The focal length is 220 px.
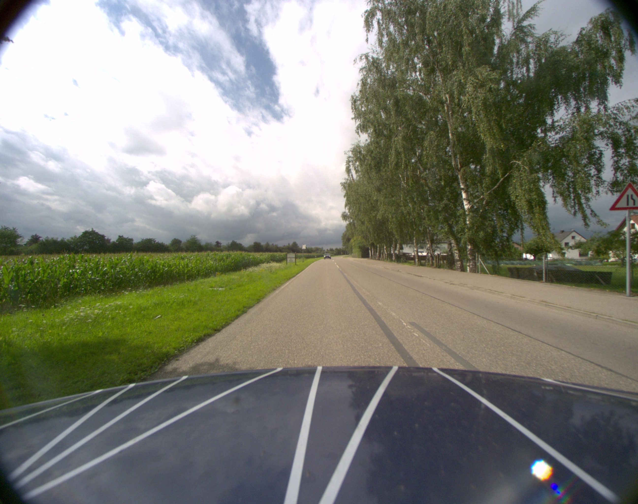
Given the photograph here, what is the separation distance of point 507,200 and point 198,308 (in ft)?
47.6

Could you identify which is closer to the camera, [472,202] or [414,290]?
[414,290]

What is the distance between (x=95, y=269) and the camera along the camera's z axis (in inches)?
357

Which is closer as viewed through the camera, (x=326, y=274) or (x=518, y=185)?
(x=518, y=185)

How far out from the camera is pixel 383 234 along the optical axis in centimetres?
2822

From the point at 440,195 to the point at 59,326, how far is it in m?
16.9

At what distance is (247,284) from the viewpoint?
1120cm

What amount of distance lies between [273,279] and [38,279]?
9.20 m

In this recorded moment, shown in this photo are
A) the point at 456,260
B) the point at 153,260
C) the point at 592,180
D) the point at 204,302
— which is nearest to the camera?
the point at 204,302

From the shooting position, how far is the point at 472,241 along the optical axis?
1263 centimetres

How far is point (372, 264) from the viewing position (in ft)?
84.0

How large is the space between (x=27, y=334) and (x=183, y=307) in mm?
2779

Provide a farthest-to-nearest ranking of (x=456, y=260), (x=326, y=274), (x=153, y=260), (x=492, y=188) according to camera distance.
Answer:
(x=326, y=274)
(x=456, y=260)
(x=153, y=260)
(x=492, y=188)

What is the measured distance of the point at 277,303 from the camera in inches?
300

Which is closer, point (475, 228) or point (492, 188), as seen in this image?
point (492, 188)

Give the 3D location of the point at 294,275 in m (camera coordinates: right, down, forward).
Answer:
(-1.80, 1.45, 15.33)

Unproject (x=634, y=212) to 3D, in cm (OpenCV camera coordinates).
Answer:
(822, -110, 586)

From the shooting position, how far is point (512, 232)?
11600 millimetres

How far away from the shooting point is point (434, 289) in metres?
9.30

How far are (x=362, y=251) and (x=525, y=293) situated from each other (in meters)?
42.4

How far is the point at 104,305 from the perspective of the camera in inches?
265

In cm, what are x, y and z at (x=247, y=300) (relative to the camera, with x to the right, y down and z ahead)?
(-248, 155, 759)

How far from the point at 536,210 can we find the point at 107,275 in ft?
58.2
